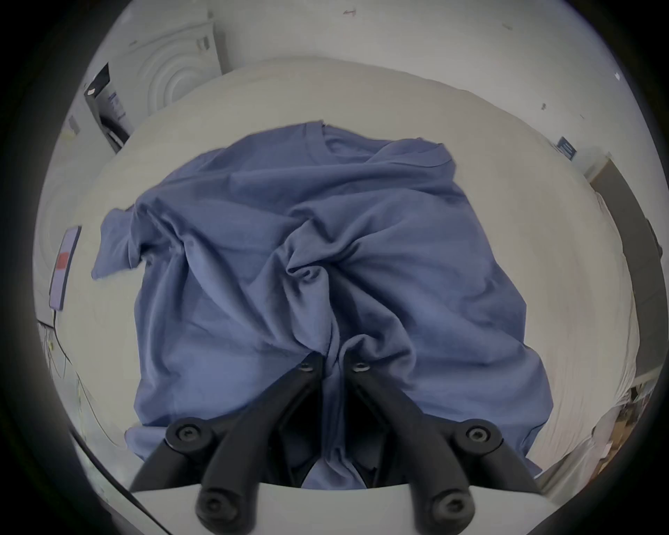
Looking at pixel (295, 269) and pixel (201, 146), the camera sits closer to pixel (295, 269).
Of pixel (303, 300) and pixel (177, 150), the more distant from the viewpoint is pixel (177, 150).
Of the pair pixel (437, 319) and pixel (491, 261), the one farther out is pixel (491, 261).
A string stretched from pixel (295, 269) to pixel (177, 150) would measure 10 in.
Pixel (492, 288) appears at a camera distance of 5 in.
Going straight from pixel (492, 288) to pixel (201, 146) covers 13 in.
